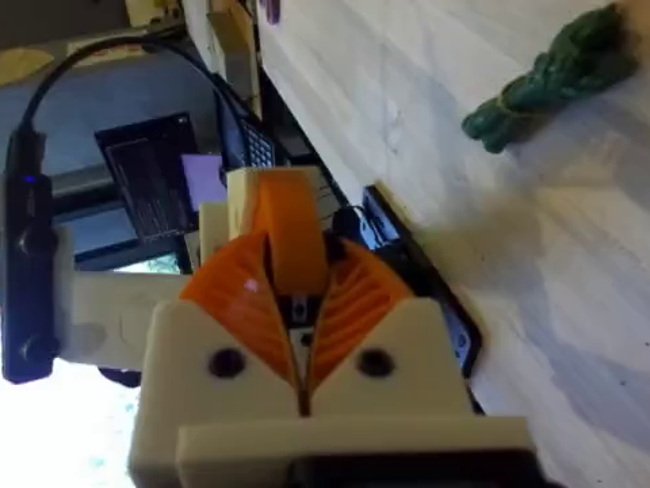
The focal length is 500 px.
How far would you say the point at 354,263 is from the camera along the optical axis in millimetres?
175

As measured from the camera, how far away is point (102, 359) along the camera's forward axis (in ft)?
0.992

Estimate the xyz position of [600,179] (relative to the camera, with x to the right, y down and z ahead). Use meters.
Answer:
(0.139, -0.033, 0.260)

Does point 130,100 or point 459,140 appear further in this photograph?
point 130,100

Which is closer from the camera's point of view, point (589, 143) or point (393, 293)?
point (393, 293)

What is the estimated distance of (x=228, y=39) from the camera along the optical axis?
1.239m

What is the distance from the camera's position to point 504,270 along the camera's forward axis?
0.355 metres

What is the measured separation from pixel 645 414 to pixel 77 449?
272.5 centimetres

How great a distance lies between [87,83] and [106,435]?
1.781m

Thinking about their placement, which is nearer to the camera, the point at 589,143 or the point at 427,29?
the point at 589,143

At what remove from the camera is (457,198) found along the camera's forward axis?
1.279 ft

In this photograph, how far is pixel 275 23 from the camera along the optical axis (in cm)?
72.9

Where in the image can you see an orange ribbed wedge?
[290, 243]

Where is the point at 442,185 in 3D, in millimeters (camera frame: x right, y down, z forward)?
(94, -48, 407)

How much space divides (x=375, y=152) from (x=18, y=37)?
253.9 centimetres

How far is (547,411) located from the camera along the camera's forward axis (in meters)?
0.346

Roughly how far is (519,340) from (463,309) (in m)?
0.068

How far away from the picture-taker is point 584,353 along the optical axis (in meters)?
0.301
